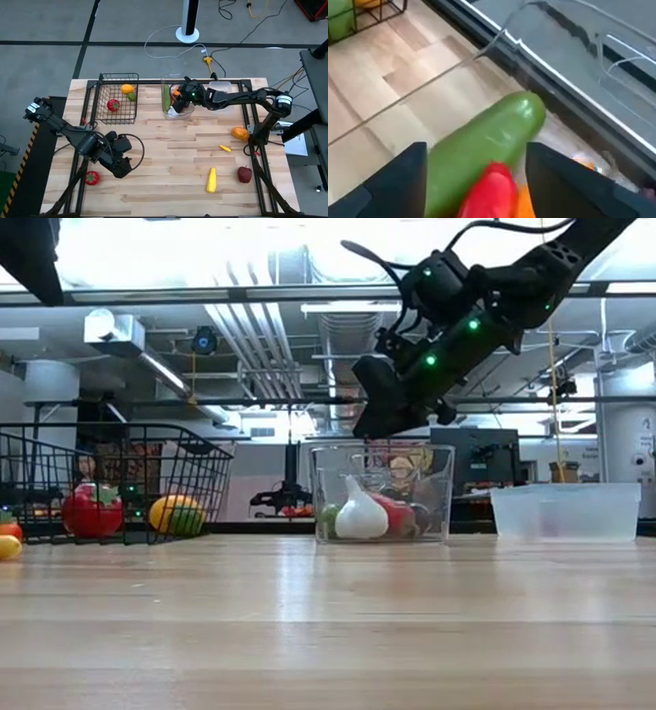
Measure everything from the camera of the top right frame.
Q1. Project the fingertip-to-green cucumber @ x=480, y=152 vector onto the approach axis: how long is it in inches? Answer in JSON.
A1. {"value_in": 3.6}

